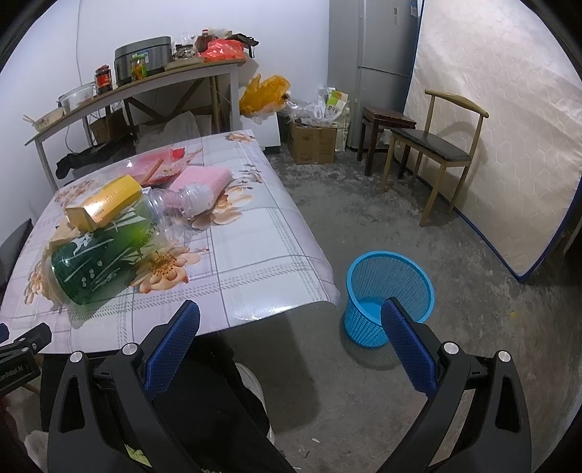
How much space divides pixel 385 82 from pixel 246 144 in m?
1.588

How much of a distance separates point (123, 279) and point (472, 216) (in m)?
1.548

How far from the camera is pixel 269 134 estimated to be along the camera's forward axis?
1.580m

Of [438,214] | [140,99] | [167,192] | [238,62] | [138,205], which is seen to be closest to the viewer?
[138,205]

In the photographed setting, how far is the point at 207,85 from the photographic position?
1342 millimetres

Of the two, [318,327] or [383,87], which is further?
[383,87]

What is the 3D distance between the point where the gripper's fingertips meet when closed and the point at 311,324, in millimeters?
577

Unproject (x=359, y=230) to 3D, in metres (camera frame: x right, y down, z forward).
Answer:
(0.328, -0.046, 0.998)

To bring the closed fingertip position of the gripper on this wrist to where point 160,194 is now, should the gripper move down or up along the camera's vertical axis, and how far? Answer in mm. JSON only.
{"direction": "up", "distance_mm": 87}

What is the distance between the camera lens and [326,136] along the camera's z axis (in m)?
1.391

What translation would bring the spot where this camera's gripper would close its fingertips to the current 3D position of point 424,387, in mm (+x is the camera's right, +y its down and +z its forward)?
(47, 15, -74)

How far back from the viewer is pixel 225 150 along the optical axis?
1.571 feet

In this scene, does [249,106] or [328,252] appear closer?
[328,252]

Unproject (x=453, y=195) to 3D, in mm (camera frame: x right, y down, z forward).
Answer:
(1059, -292, 1139)

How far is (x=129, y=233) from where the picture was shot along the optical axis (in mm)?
189

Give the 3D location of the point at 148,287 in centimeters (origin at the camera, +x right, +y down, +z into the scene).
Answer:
(-15.0, 5.0, 20.2)

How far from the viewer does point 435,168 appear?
123.9 centimetres

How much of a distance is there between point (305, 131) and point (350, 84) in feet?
2.219

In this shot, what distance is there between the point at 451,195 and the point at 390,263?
999mm

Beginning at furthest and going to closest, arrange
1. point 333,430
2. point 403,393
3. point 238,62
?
point 238,62, point 403,393, point 333,430

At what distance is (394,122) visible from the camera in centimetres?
113.8

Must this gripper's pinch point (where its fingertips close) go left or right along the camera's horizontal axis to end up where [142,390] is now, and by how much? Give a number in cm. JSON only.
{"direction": "left", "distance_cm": 4.5}

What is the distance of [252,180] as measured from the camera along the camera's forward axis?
1.205 feet

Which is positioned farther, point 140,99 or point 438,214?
point 140,99

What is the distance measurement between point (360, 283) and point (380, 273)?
2.72 inches

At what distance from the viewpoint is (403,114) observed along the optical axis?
1.457 m

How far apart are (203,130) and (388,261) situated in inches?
51.94
